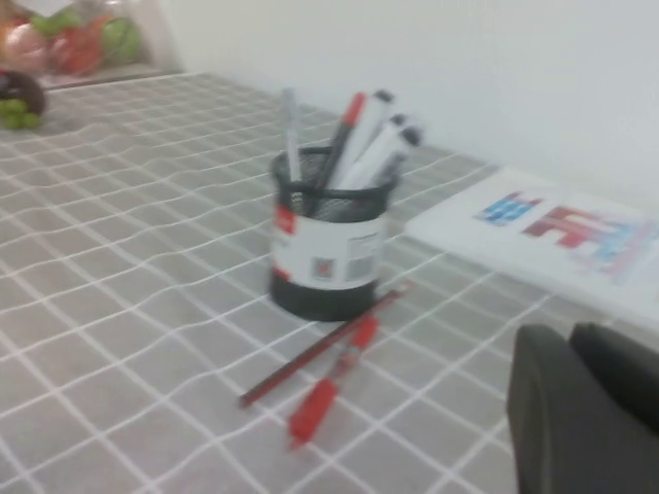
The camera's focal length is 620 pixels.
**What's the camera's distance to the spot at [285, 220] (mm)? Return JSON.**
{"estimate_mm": 444}

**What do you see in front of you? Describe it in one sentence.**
A black cup with a paper label holds several pens and markers on a grey tiled surface, with two reddish pen-like items lying in front of it and a white sheet with blue and red markings behind it to the right.

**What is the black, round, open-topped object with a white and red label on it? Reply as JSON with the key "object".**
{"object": "pen holder"}

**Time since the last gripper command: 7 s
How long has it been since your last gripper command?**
7 seconds

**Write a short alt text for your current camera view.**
A labelled black pen cup on a grey tiled surface with two reddish items lying beside it.

